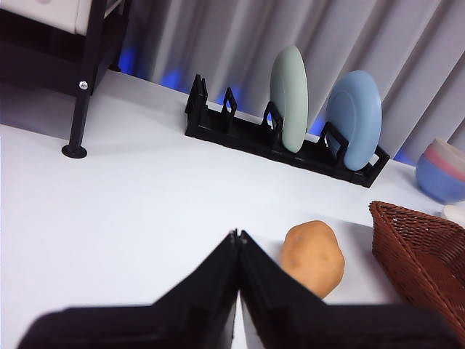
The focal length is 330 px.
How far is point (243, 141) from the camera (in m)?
0.599
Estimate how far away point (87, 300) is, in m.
0.265
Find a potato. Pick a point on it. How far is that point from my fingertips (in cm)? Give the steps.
Where the fingertips would meet: pixel (237, 241), depth ≈ 13.3 cm
Potato: pixel (312, 256), depth ≈ 31.4 cm
Forward = object depth - fingertip depth = 31.4 - 13.3 = 18.1 cm
Right of the fingertips ≈ 7.1 cm
Down from the fingertips ≈ 5.0 cm
Straight-line distance = sqrt(forward^2 + right^2 + down^2) = sqrt(18.1^2 + 7.1^2 + 5.0^2) = 20.1 cm
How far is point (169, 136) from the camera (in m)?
0.546
